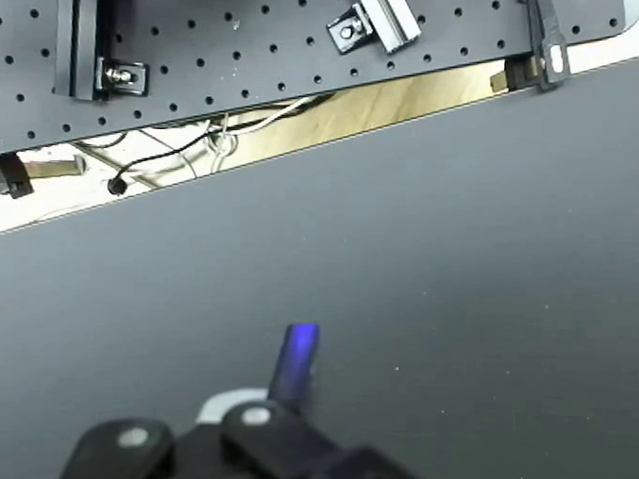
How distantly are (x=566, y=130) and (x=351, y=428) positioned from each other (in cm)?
32.2

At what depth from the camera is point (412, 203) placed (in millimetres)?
582

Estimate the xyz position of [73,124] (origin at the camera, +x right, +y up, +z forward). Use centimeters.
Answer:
(-19.6, 9.1, 58.2)

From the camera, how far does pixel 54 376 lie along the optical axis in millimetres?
634

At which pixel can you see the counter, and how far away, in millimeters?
[432,310], 599 millimeters

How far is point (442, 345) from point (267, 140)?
1.105ft

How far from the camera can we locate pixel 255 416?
0.114m

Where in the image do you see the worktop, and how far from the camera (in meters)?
(479, 253), 0.586 meters

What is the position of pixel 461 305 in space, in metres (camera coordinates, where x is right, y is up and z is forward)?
(0.124, -0.058, 0.597)

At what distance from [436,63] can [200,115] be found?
194mm

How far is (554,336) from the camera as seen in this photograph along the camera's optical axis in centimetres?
59.5

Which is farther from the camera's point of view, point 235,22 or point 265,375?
point 265,375

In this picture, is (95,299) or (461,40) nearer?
(461,40)

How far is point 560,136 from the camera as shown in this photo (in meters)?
0.562

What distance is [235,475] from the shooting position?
111 mm

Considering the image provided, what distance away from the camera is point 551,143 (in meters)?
0.564

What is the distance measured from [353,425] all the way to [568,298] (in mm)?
224

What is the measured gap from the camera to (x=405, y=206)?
583mm
